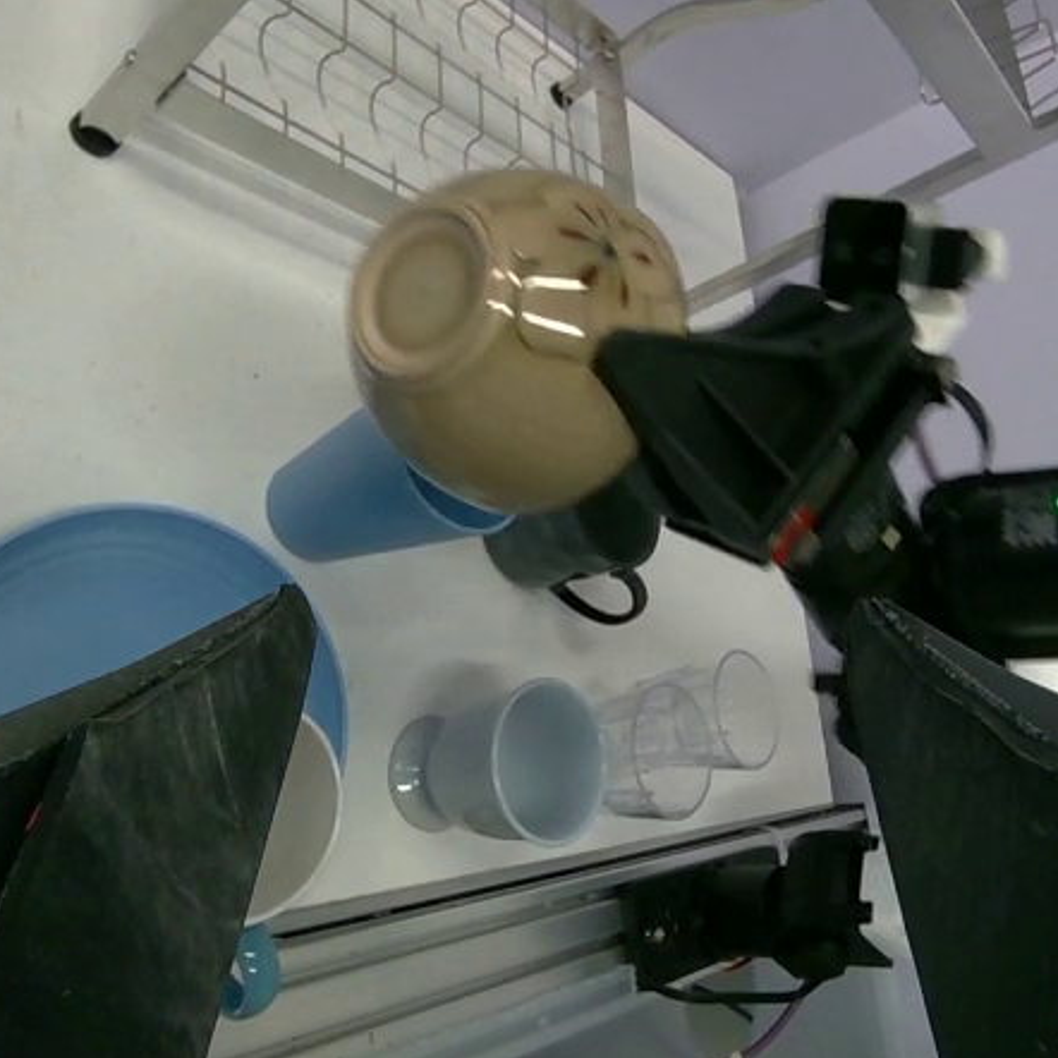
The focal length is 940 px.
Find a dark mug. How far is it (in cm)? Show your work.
Location: (609, 532)
Edge pixels: (528, 586), (656, 538)
Span in pixels = sqrt((656 - 528)^2 + (586 - 538)^2) = 137 px
Physical span ≈ 9.1 cm
Distance from the camera = focal length * physical span / span in pixels = 940 * 9.1 / 137 = 62.4 cm
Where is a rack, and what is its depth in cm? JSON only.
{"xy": [278, 58], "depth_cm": 59.2}
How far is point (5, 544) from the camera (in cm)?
37.9
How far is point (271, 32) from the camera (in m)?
0.592
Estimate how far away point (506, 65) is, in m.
0.783
